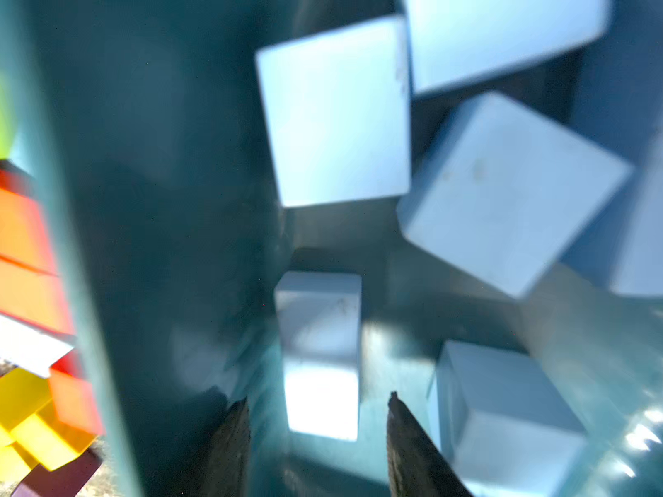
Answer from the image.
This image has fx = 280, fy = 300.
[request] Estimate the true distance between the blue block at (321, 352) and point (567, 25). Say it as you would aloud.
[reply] nine centimetres
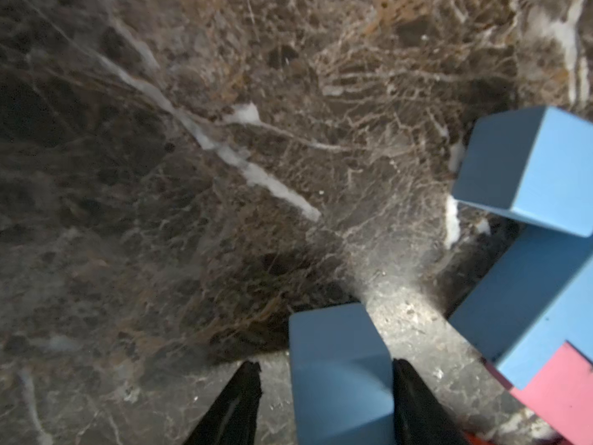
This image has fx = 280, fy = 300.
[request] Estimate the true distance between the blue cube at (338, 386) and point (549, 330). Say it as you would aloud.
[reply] seven centimetres
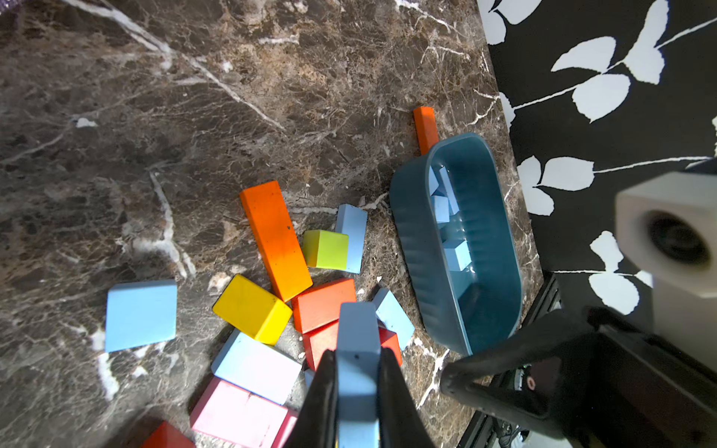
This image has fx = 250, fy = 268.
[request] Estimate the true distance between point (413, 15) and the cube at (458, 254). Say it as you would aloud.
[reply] thirty-three centimetres
